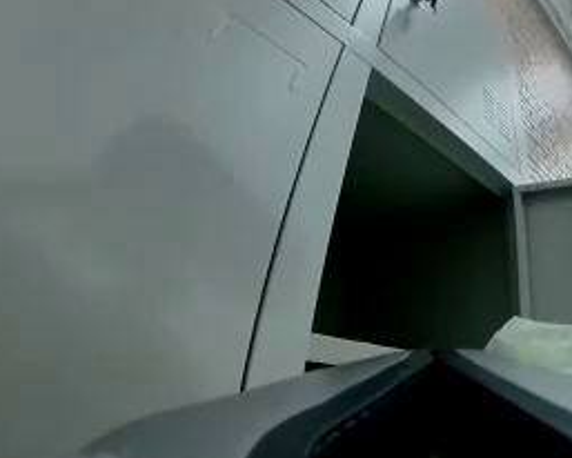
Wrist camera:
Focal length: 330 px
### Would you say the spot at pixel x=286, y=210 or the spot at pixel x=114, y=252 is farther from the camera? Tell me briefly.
Probably the spot at pixel x=286, y=210.

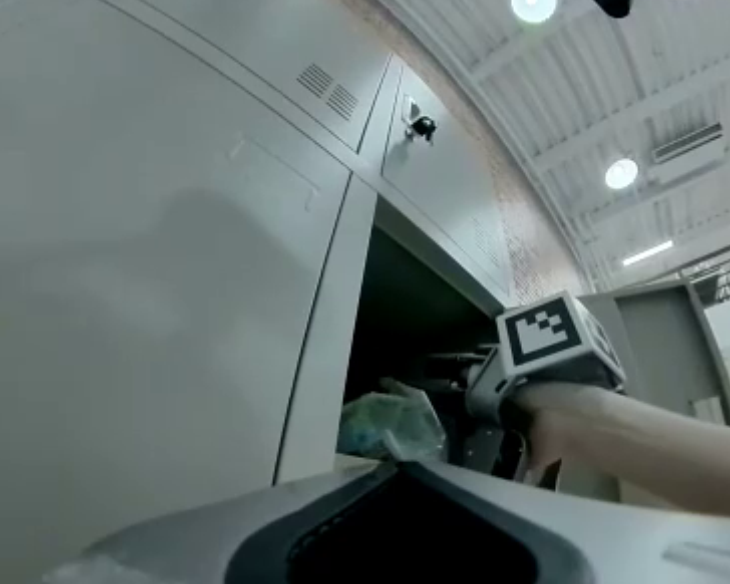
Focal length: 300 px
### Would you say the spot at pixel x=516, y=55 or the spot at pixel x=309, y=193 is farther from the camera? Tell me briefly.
Probably the spot at pixel x=516, y=55.

